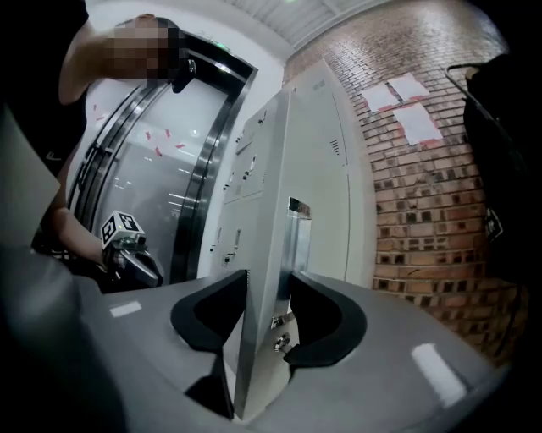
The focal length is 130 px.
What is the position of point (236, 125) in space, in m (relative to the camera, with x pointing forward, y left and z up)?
(1.078, 0.341, 0.861)

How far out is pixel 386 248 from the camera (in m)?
0.461

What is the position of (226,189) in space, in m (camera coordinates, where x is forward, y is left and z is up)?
(0.946, 0.349, 0.191)

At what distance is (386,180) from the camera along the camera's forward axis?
1.684ft

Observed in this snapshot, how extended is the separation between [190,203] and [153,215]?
303 mm

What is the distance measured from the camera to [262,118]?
0.827 m

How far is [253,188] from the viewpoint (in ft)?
2.108

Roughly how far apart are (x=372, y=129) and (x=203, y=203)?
1242mm

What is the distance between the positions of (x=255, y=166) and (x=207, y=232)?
1.844ft

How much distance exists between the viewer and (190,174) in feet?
3.145

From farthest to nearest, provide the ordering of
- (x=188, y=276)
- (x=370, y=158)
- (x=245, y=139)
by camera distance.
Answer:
1. (x=245, y=139)
2. (x=188, y=276)
3. (x=370, y=158)

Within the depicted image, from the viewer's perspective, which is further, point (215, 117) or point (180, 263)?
point (215, 117)

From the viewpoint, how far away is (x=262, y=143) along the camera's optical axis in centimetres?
71.1

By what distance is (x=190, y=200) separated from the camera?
93.6 centimetres

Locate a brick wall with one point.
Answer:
(423, 194)

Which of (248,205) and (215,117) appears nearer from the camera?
(248,205)

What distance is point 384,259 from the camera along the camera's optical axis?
45.4cm

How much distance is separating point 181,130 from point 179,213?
780 millimetres
